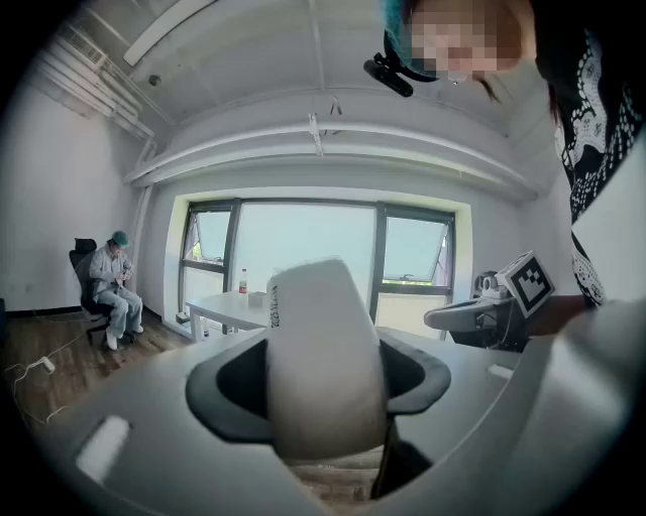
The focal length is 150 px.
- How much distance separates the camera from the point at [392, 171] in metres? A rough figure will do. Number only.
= 1.2
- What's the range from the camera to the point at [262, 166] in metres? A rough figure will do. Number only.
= 1.4
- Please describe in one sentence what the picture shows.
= The picture is a wide-angle view of a pale-walled room with a large window, in which a person in a head covering sits on a chair at the left, another person leans in at the upper right, and a white object stands prominently in the foreground.
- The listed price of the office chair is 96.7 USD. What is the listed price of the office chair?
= The listed price of the office chair is 96.7 USD.
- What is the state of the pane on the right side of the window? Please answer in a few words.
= Tilted open.
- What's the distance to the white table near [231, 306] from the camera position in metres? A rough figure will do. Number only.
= 0.8
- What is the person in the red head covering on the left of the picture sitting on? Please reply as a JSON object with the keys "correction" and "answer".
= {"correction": "The head covering of the person on the left is green-blue, not red.", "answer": "a black chair"}
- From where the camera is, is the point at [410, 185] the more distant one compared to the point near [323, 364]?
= yes
